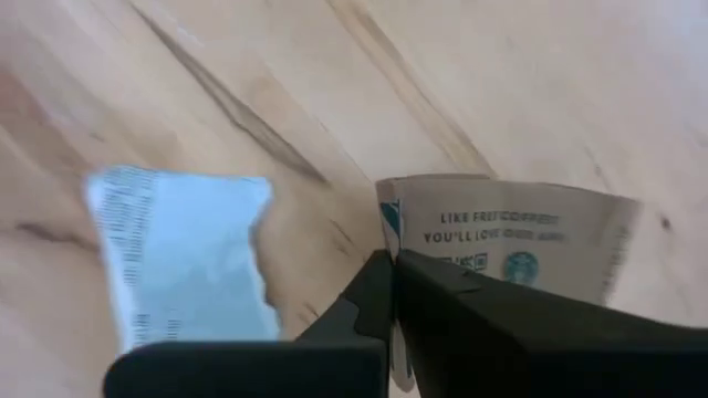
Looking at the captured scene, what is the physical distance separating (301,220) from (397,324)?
0.234ft

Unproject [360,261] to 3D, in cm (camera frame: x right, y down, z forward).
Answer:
(0.2, 2.5, 15.0)

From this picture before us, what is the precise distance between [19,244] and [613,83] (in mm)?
258

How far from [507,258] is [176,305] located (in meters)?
0.131

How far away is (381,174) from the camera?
0.152 metres

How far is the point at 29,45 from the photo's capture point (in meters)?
0.134

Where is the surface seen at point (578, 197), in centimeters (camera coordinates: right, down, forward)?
(9.8, -0.2, 15.6)

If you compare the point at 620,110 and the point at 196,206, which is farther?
the point at 620,110

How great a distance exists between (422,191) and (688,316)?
15.4 centimetres

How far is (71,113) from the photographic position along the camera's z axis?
0.136 meters

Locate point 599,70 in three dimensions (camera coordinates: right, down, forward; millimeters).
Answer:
(113, -61, 164)

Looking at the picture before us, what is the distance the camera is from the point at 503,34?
159 mm

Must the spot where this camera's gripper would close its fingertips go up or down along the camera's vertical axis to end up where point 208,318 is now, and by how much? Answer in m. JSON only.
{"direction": "down", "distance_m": 0.028}

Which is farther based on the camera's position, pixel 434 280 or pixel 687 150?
pixel 687 150

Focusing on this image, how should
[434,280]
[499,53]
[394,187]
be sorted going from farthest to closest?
[499,53] → [394,187] → [434,280]

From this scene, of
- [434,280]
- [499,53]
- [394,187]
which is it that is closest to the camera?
[434,280]

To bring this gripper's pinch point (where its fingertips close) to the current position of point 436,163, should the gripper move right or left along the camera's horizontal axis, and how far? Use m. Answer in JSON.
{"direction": "right", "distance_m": 0.025}

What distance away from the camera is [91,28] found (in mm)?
137

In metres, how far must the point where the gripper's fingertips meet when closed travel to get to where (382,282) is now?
0.028

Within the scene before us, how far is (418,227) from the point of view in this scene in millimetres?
131

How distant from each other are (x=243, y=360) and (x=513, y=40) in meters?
0.173

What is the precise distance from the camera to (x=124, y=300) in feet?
0.440

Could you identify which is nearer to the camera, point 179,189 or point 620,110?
point 179,189

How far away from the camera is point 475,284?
0.232 ft

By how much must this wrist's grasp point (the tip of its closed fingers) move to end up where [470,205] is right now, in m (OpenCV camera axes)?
(0.035, -0.017, 0.031)

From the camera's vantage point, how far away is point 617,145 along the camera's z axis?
0.530 feet

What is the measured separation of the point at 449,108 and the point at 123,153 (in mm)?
135
